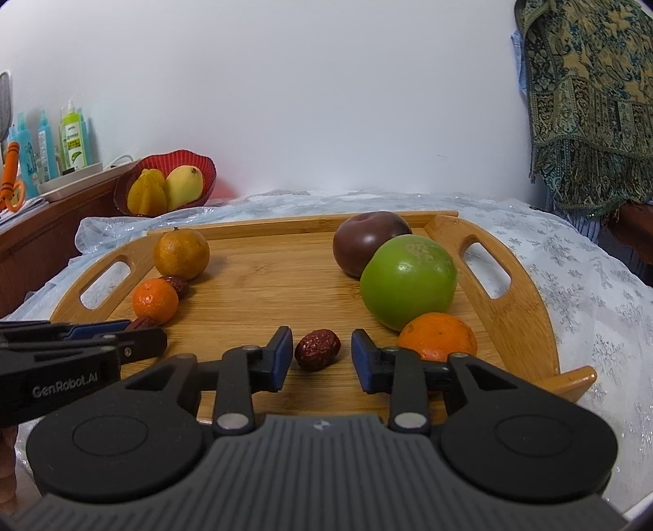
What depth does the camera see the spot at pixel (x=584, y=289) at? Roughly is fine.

21 cm

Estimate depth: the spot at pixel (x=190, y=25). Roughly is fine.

50 cm

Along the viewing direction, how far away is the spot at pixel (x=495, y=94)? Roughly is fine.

52 cm

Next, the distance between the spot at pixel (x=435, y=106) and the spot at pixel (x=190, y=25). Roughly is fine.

59 cm

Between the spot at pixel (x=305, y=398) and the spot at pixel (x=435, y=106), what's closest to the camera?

The spot at pixel (x=305, y=398)

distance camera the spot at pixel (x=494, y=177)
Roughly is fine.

61 cm

